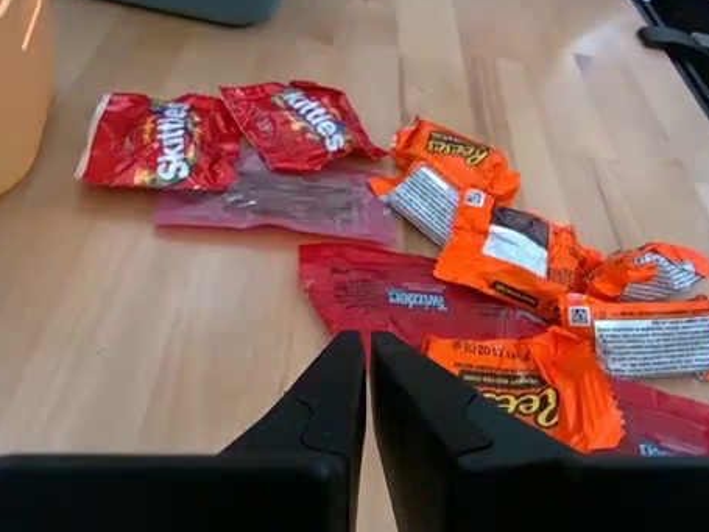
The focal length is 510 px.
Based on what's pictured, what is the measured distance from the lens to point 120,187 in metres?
0.231

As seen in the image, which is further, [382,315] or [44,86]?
[44,86]

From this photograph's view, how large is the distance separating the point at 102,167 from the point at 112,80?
0.283 feet

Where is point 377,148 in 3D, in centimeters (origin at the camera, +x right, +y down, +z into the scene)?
(1.2, -6.4, 27.8)

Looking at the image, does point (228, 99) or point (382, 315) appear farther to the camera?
point (228, 99)

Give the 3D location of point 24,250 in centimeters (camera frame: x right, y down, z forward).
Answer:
(-13.8, -0.6, 20.1)

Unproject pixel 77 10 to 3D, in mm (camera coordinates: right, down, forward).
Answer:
(-181, -167, 318)

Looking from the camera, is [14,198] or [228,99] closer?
[14,198]

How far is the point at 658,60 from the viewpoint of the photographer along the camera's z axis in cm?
43.1

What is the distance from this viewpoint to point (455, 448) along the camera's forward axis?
60 mm

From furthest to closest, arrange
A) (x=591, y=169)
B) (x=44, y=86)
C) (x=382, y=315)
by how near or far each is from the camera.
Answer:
(x=591, y=169)
(x=44, y=86)
(x=382, y=315)

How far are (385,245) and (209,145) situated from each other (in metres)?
0.099

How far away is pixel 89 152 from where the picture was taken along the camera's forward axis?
0.228 m

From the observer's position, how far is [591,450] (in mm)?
170

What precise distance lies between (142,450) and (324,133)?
17.4 cm

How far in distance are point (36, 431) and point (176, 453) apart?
1.84 inches

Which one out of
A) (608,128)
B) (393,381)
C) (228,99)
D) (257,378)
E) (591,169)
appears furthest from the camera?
(608,128)

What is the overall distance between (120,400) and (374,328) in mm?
99

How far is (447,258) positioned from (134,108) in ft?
0.569

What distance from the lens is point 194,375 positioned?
7.24 inches

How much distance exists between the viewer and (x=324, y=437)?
2.42 inches

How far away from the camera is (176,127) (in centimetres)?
24.5

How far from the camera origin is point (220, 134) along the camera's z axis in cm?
25.3
